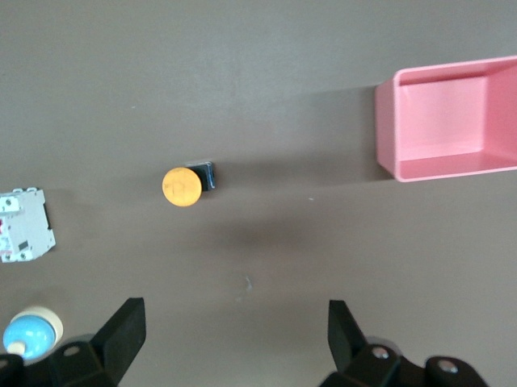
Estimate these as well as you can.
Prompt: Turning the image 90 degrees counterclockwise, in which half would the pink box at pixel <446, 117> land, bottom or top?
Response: top

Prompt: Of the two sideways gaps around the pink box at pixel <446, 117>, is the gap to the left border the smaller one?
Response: no

